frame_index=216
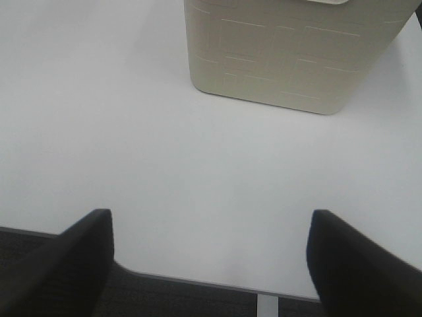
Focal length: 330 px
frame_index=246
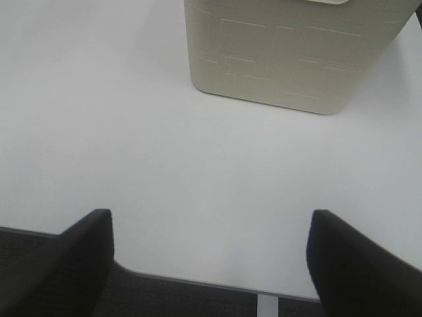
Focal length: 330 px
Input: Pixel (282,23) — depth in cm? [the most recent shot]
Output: 35.3 cm
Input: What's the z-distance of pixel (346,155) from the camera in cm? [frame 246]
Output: 44.2 cm
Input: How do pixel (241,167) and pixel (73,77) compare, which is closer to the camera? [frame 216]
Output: Pixel (241,167)
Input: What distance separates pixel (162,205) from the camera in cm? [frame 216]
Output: 38.1 cm
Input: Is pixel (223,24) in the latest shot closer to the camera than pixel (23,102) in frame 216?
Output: Yes
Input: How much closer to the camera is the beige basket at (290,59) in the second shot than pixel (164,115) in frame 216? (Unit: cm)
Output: 6.6 cm
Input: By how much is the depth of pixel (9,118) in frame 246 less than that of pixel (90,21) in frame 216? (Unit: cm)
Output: 13.2 cm
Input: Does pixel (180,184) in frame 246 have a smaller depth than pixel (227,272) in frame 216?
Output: No
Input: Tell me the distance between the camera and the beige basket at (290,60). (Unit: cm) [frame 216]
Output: 39.5 cm
